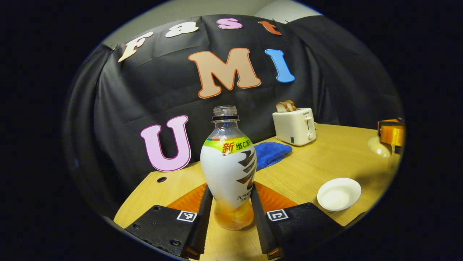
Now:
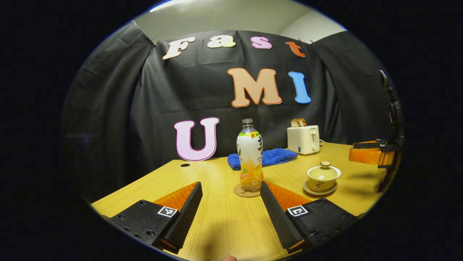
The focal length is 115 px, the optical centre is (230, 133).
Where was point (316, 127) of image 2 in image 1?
[309, 110]
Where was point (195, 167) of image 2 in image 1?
[173, 179]
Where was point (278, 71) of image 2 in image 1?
[252, 49]
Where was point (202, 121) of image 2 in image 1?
[168, 123]
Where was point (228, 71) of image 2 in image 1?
[190, 57]
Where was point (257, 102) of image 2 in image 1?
[230, 88]
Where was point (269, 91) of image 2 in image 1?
[244, 73]
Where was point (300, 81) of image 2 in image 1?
[280, 59]
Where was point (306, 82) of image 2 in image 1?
[287, 59]
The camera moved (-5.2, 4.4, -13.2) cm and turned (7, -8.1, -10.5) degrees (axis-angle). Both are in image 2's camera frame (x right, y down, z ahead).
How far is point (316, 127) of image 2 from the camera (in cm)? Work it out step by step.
Same point in image 1: (309, 110)
Lens distortion: too large to triangulate
Depth ≈ 47.5 cm
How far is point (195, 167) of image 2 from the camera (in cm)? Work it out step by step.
Same point in image 1: (173, 179)
Lens distortion: too large to triangulate
Depth ≈ 53.5 cm
